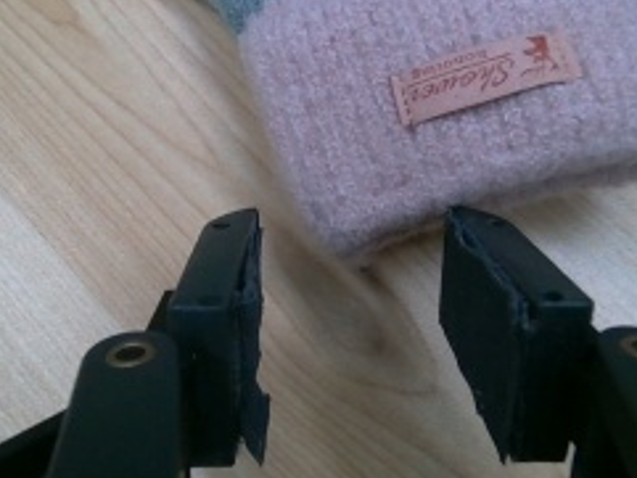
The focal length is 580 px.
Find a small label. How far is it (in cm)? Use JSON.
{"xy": [511, 64], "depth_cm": 9.9}
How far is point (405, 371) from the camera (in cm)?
11.6
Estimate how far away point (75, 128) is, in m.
0.132
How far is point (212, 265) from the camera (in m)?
0.079
